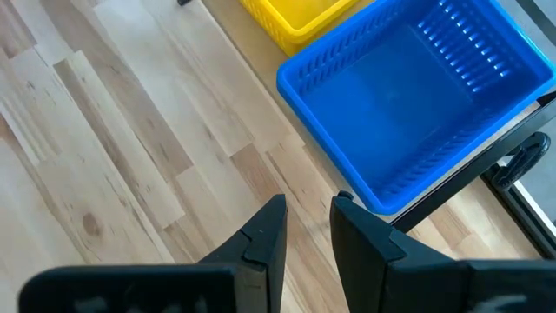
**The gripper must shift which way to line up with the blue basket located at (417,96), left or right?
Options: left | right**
right

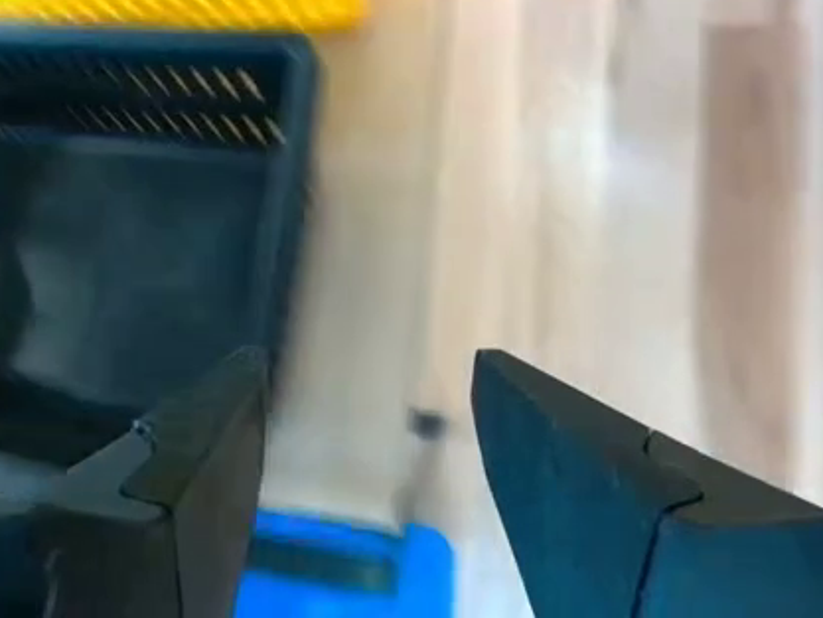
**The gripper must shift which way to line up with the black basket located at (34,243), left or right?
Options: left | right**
left

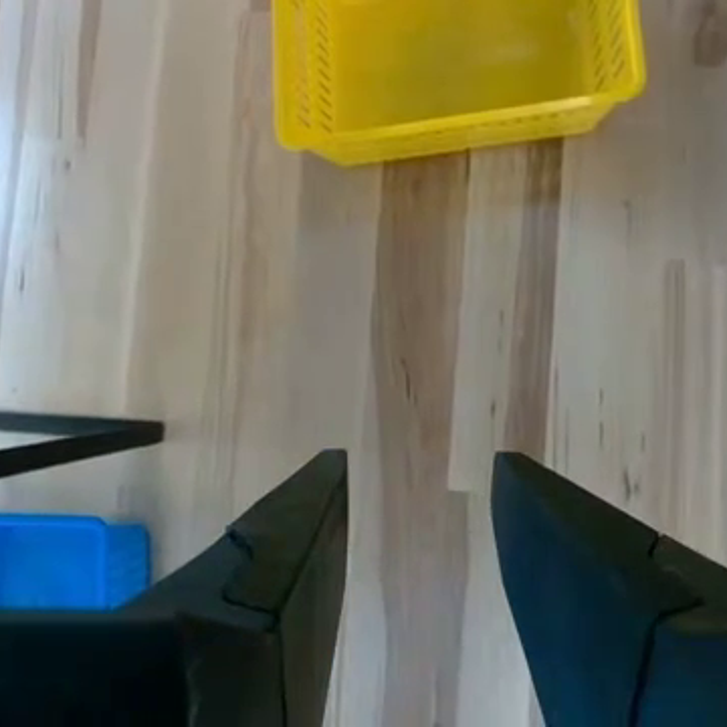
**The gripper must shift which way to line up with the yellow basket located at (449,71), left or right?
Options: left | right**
right

